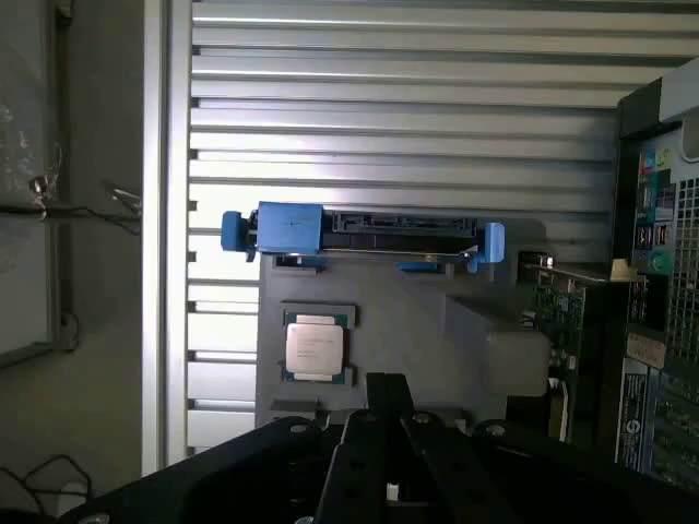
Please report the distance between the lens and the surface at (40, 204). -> 50.8 cm.
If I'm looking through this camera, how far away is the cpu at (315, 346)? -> 31.8 cm.
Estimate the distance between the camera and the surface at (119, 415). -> 118.9 cm.
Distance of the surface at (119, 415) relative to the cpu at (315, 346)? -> 112.4 cm.
